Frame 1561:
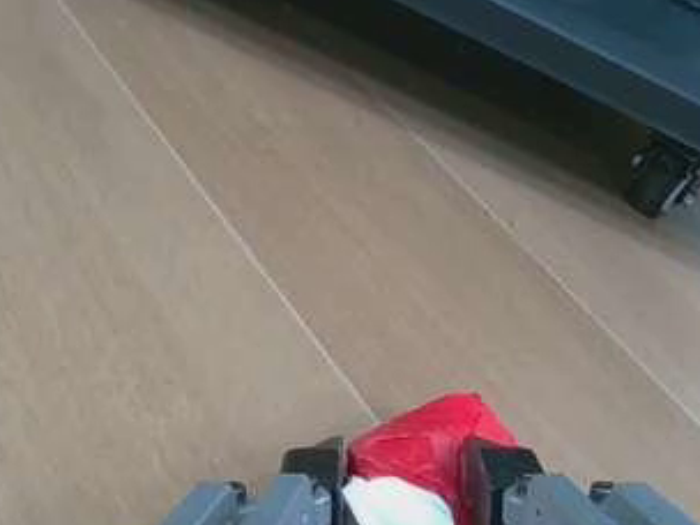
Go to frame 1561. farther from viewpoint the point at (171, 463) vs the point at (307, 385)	the point at (307, 385)
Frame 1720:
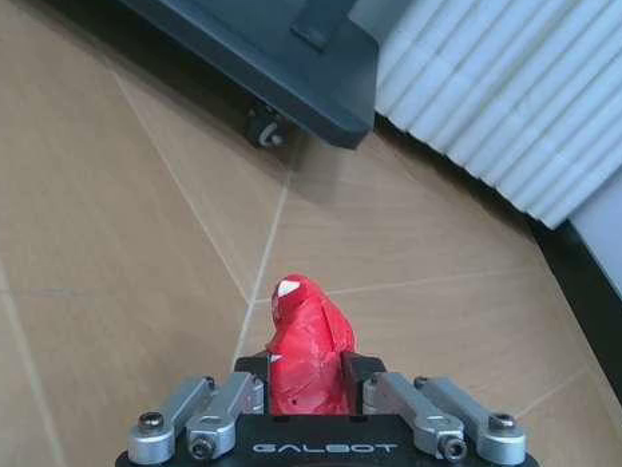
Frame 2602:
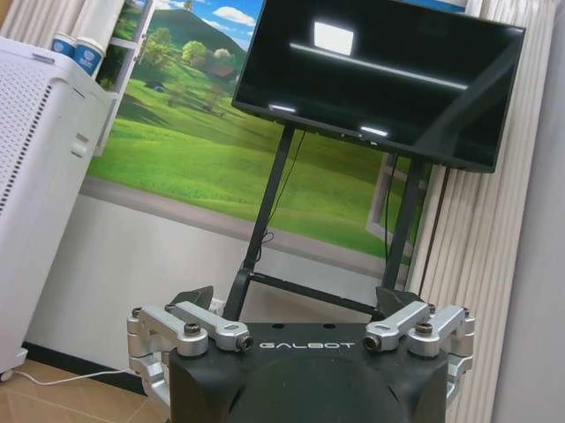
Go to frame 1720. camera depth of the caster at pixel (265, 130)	0.48 meters
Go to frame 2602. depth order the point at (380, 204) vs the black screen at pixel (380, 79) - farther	the point at (380, 204)
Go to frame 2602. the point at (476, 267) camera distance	1.27 meters
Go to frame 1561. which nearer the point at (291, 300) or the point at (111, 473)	the point at (111, 473)
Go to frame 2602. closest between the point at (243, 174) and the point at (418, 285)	the point at (418, 285)
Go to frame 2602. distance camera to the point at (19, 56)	1.00 meters
